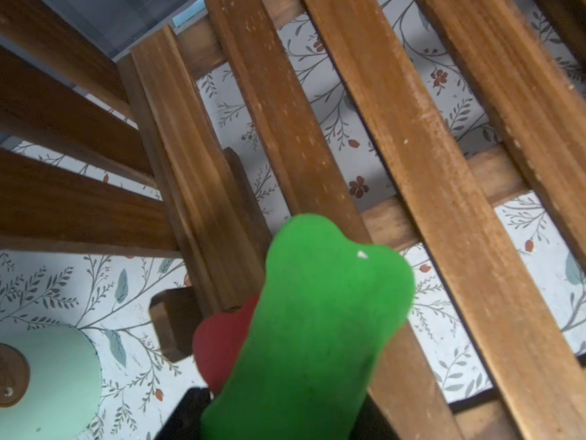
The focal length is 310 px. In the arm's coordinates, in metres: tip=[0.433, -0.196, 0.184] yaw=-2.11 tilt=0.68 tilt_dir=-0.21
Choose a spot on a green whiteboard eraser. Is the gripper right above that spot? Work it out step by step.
Green whiteboard eraser: pixel (302, 356)
Spot straight below the gripper: (271, 401)
Offset right in the image ≈ 0.014 m
Offset up in the image ≈ 0.018 m
Image right, in the arm's axes = (cos(yaw), sin(yaw)) = (cos(-2.11), sin(-2.11)) = (-0.513, -0.858)
Image up, in the arm's axes = (-sin(yaw), cos(yaw)) = (0.858, -0.513)
Move = offset right × image right + offset up × image up = 0.014 × (-0.513, -0.858) + 0.018 × (0.858, -0.513) = (0.008, -0.021) m
New position = tip + move = (0.433, -0.196) + (0.008, -0.021) = (0.441, -0.217) m
Distance to move = √(0.008² + (-0.021)²) = 0.022 m
Lined up (within 0.02 m)? 0.022 ≥ 0.02, so no
